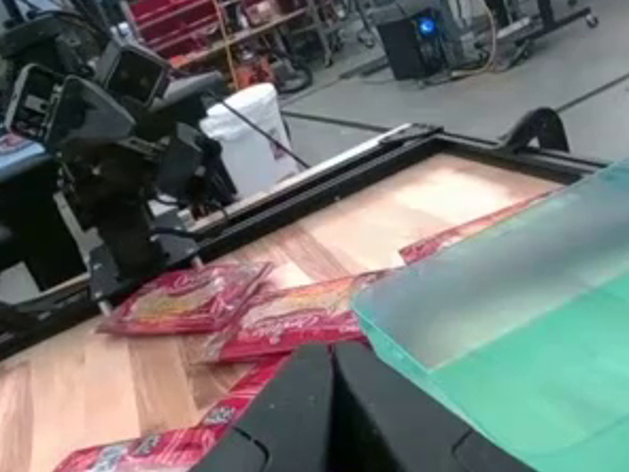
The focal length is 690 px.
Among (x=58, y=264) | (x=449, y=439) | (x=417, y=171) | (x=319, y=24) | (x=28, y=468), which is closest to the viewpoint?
(x=449, y=439)

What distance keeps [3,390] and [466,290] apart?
19.03 inches

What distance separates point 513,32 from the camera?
4706mm

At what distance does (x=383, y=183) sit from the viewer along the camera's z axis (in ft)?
2.626

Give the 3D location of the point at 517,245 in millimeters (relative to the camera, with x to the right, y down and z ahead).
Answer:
(126, 6, 438)

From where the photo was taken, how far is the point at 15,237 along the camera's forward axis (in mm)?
1166

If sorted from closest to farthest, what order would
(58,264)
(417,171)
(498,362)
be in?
1. (498,362)
2. (417,171)
3. (58,264)

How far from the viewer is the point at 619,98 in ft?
11.543

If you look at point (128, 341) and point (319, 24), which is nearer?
point (128, 341)

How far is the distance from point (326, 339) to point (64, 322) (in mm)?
377

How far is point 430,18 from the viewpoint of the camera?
487.7 centimetres

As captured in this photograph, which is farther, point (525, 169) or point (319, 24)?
point (319, 24)

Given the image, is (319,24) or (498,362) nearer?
(498,362)

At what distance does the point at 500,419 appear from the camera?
1.247 feet

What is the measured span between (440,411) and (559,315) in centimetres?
39.3

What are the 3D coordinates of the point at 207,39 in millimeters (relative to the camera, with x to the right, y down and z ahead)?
(-820, -1491, 5246)

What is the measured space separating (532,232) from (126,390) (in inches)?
13.64

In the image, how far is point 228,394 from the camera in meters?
0.495

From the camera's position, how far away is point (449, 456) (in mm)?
68

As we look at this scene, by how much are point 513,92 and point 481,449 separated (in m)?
4.200

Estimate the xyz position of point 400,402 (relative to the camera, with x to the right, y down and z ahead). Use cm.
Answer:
(1.0, 2.0, 8.1)

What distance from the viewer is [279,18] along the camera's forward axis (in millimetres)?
5290

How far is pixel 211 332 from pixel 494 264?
0.267 meters
